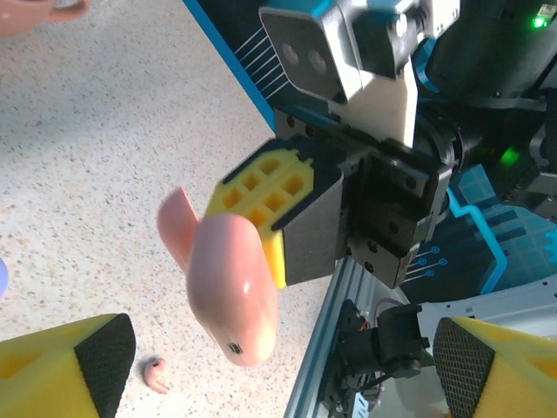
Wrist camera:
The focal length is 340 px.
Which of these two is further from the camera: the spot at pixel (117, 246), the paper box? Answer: I can't tell, because I don't see any paper box.
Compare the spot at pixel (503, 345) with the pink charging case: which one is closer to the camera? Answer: The spot at pixel (503, 345).
